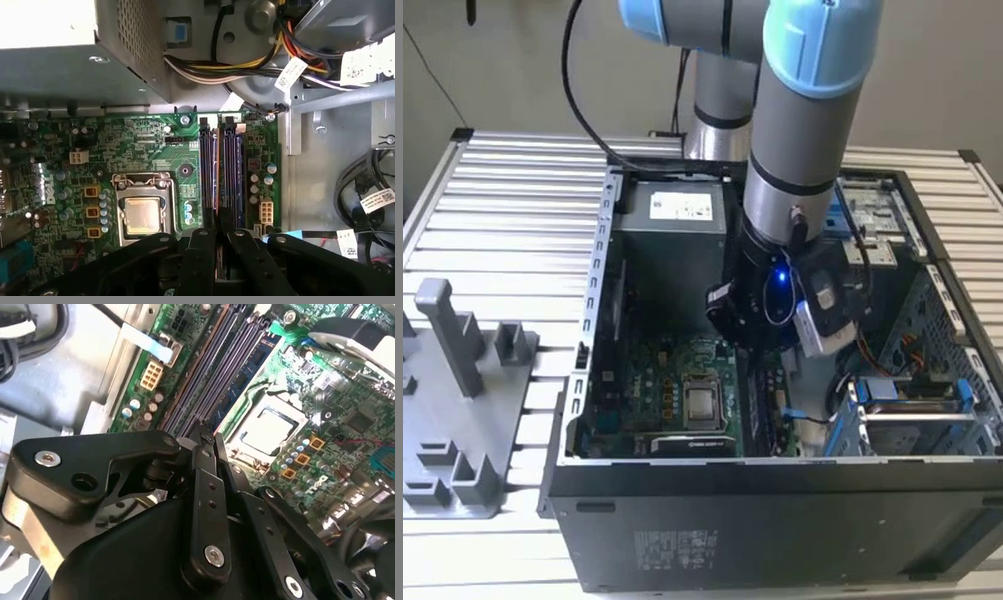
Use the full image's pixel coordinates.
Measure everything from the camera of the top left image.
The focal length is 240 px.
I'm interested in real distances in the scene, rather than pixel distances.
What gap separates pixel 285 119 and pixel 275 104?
0.053 feet

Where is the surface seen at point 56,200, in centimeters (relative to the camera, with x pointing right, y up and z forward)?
(-12.6, -4.5, 21.6)

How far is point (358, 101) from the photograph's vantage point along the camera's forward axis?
0.122 metres

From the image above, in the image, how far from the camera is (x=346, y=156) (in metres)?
0.226

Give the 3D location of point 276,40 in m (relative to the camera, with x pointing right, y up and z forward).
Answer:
(0.059, 0.083, 0.182)

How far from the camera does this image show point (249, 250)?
10.0cm

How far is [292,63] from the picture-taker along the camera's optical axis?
6.88 inches

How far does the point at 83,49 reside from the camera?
0.069 metres

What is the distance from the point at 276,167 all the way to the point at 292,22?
10.7cm

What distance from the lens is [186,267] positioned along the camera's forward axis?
3.42 inches

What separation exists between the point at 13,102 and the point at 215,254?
172mm

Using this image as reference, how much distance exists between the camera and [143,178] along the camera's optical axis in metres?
0.210

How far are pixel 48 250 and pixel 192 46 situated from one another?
225 mm

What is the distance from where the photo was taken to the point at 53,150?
212 mm

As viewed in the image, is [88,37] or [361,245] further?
[361,245]

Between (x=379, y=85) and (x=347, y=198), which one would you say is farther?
(x=347, y=198)

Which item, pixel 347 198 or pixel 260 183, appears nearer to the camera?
pixel 260 183
